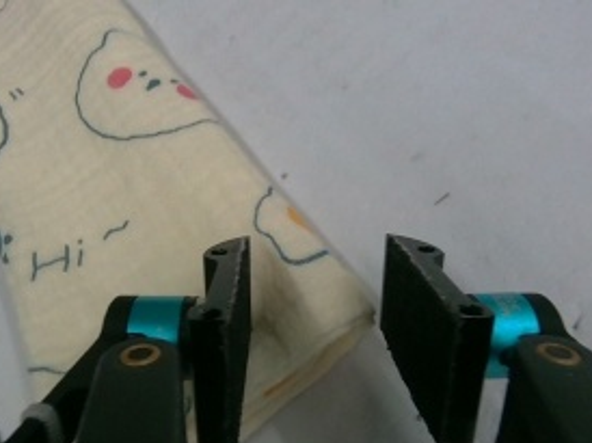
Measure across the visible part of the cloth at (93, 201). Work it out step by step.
True size ≈ 7.1 cm
Edge pixels: (5, 275), (207, 106)
Size in the image = √((207 - 5)² + (275 - 106)²) = 263 px
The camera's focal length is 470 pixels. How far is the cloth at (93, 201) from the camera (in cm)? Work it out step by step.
Distance from the camera = focal length · true size / size in the image = 470 · 7.1 / 263 = 12.7 cm
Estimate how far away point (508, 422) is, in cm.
6.8
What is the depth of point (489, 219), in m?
0.12
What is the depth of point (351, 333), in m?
0.10
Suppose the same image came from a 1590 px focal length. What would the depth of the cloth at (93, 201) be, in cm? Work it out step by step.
Distance from the camera = focal length · true size / size in the image = 1590 · 7.1 / 263 = 42.9 cm
